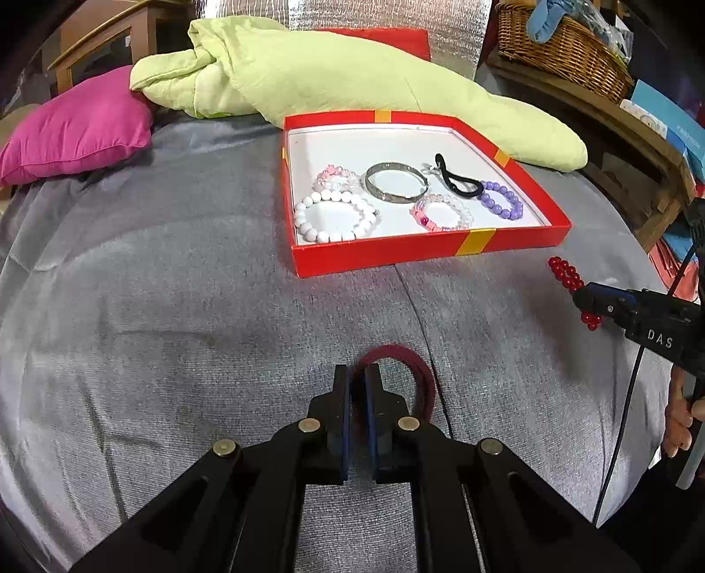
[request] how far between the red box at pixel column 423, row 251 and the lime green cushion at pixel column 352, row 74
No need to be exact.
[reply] About 295 millimeters.
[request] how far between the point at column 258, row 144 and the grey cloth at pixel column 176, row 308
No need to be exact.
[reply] About 282 millimeters.
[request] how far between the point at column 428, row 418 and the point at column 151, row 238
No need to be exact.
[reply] About 257 millimeters.
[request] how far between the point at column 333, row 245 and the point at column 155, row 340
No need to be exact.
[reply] About 129 millimeters.
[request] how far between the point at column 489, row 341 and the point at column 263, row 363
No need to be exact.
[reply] About 136 millimeters.
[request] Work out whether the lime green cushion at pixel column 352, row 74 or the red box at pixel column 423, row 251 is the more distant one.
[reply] The lime green cushion.
